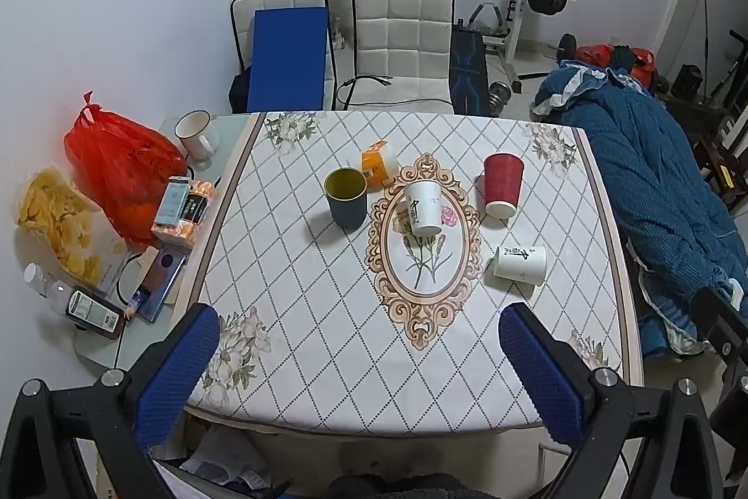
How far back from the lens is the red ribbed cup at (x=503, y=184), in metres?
Close to 0.605 metres.

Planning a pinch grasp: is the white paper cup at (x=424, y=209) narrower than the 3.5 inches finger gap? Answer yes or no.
yes

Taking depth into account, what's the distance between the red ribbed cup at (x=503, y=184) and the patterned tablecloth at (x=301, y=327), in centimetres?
approx 45.1 centimetres

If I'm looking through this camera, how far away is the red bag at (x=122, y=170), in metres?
Depth: 0.569 metres.

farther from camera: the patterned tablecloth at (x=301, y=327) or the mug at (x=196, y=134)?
The mug is the more distant one.

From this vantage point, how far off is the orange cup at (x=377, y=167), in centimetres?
64.6 centimetres or so.

